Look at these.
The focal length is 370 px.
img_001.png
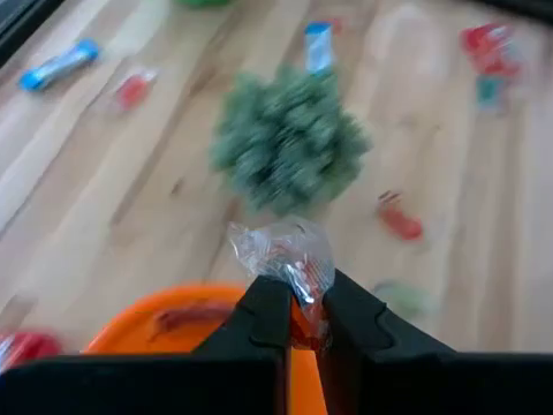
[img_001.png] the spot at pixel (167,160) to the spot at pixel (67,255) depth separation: 5.7 cm.
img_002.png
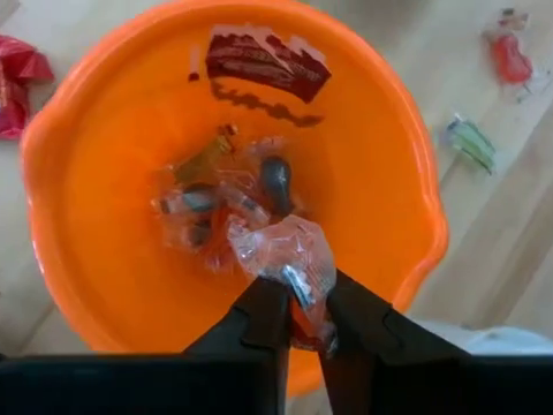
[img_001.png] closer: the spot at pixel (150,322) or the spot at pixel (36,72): The spot at pixel (150,322).
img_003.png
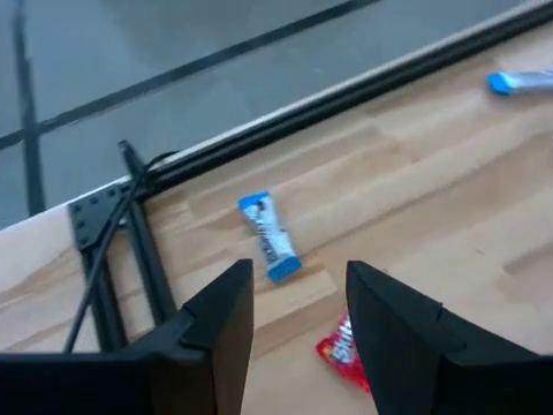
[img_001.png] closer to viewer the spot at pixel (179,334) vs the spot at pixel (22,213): The spot at pixel (179,334).
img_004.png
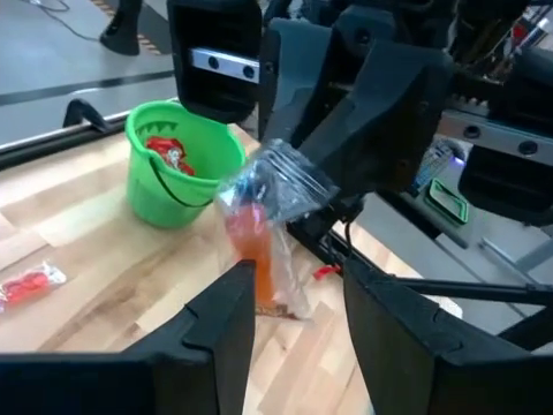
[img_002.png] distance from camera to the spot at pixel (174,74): 17.7 cm.
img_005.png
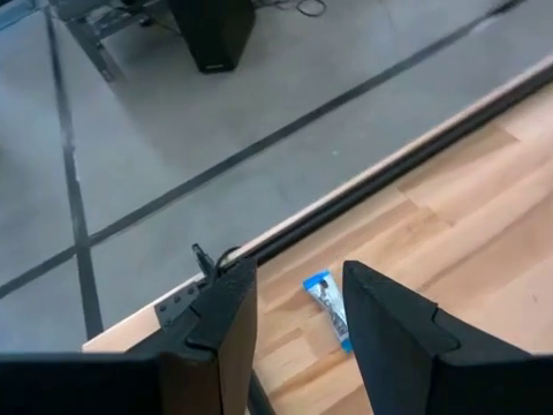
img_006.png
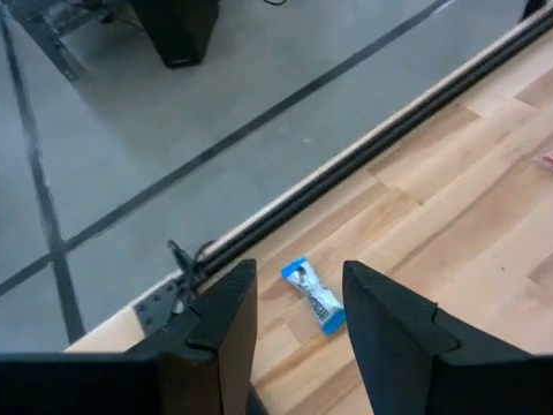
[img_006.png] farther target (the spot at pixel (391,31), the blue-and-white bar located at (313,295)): The spot at pixel (391,31).
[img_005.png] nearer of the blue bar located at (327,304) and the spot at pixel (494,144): The blue bar located at (327,304).
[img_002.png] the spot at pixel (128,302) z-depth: 16.1 cm.
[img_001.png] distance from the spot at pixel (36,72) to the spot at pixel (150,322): 37.0 cm.
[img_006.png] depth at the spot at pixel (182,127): 202.2 cm.
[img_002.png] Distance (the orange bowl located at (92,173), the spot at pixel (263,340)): 13.2 cm.
